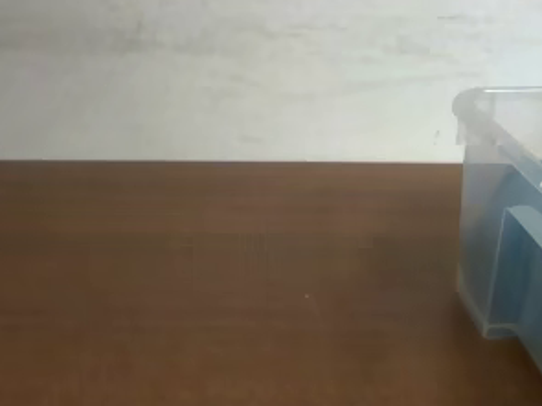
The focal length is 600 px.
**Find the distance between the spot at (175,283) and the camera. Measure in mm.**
Approximately 437 millimetres.

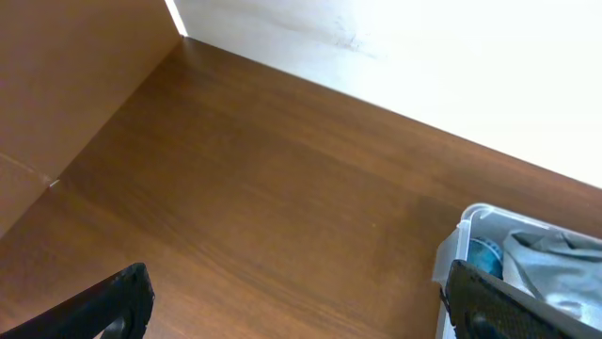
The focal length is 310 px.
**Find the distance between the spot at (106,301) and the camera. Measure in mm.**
Approximately 73 millimetres.

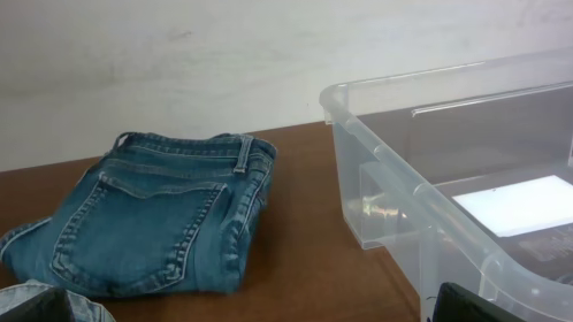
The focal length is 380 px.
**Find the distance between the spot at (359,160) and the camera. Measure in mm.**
Approximately 297 millimetres.

